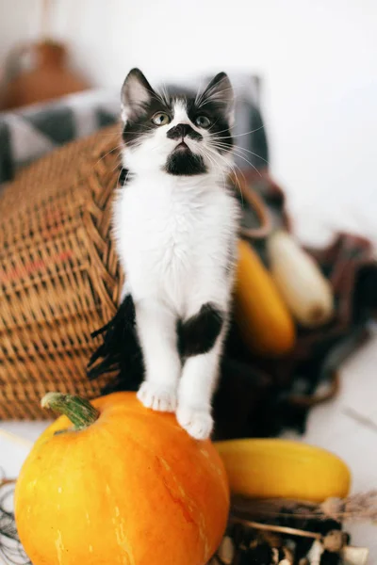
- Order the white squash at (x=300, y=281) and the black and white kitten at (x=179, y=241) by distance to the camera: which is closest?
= black and white kitten
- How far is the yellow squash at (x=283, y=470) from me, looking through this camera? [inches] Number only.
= 26.9
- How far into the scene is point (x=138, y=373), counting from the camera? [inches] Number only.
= 26.5
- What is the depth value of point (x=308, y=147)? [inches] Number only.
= 47.8
